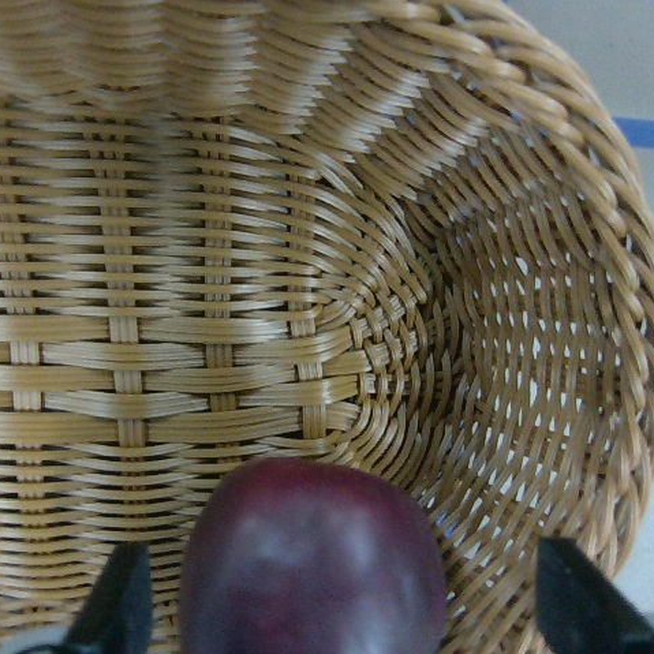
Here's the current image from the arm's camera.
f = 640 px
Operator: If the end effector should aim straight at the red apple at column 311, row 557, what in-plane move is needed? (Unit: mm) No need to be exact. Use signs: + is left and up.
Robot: [6, -7]
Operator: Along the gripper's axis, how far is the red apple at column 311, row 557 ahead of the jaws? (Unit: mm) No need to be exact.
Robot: 13
